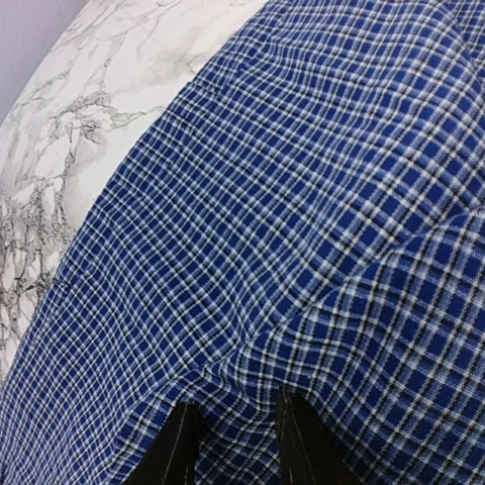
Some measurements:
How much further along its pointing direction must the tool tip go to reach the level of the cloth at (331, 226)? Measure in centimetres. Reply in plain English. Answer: The forward distance from the fingertips along the approach axis to the cloth at (331, 226) is 2.3 cm.
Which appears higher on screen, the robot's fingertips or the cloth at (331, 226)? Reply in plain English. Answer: The cloth at (331, 226) is higher in the shot.
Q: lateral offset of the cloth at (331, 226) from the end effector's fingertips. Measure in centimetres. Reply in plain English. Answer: The horizontal offset in the image from the tool tip to the cloth at (331, 226) is 2.6 cm to the right.
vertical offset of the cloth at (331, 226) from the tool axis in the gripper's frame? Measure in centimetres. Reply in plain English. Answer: In end-effector coordinates, the vertical delta from the gripper's pointing axis to the cloth at (331, 226) is 5.0 cm up.
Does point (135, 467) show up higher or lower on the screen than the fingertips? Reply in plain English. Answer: In the image, point (135, 467) appears lower than the fingertips.
